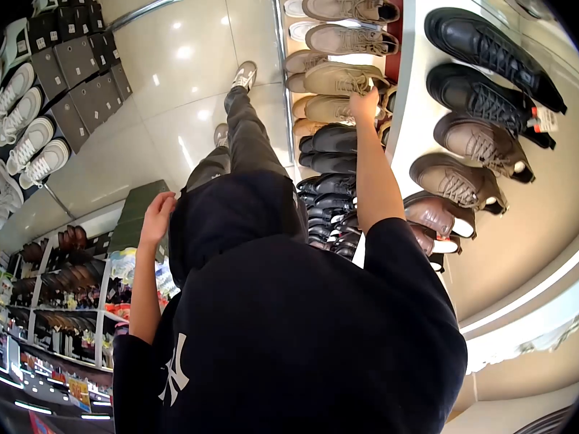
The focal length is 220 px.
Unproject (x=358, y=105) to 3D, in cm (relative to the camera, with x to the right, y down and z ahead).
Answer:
(16.3, -26.3, 45.8)

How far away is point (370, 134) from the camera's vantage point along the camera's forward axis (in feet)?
1.425

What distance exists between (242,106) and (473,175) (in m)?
0.882

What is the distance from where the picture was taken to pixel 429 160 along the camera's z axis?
41.3cm

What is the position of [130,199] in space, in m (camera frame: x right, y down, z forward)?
(-1.072, -0.127, 1.223)

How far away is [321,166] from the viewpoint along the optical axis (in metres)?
0.828

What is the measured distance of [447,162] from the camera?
395mm

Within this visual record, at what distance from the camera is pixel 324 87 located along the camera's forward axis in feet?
1.926

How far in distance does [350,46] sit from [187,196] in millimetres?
610

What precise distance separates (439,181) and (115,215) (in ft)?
5.431

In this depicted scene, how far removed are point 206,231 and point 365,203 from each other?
0.991 ft

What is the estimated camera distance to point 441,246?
0.541 m

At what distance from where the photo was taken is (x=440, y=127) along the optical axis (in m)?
0.352

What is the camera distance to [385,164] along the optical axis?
395 mm

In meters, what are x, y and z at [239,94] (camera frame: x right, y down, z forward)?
(-0.221, -0.556, 0.873)

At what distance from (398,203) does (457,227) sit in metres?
0.320

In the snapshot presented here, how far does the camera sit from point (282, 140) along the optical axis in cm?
133.0

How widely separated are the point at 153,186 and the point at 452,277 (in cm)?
175.2
